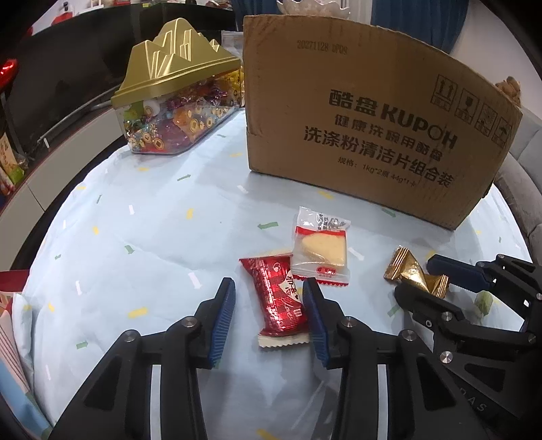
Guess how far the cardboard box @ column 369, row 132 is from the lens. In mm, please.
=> 130 millimeters.
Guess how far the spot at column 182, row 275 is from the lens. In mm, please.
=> 135 millimeters.
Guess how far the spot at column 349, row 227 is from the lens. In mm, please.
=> 162 millimeters.
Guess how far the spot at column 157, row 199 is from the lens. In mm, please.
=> 184 millimeters.
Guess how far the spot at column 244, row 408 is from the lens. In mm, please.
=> 82 millimeters.
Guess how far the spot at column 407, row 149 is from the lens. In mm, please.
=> 126 millimeters.
